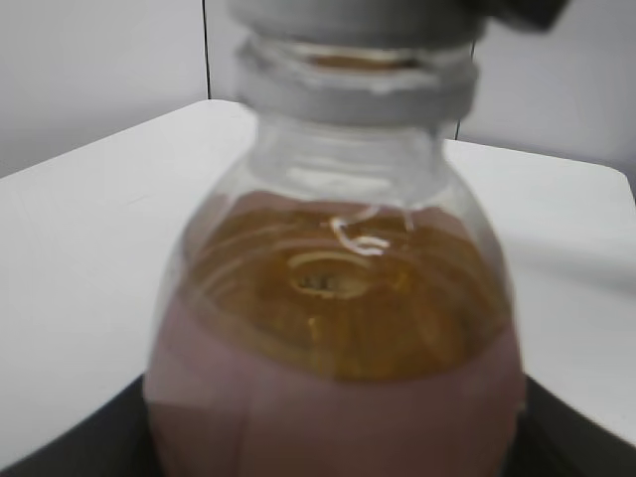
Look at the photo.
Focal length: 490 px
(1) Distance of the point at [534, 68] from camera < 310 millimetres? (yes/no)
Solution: No
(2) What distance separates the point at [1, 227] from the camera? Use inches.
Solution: Roughly 15.9 inches from the viewpoint.
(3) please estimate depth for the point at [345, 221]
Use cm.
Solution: Roughly 44.5 centimetres from the viewpoint.
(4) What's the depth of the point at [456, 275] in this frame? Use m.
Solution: I'd estimate 0.375 metres.
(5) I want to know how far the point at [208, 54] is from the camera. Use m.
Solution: About 0.749 metres from the camera.
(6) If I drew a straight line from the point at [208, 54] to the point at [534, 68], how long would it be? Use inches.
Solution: Looks like 18.1 inches.
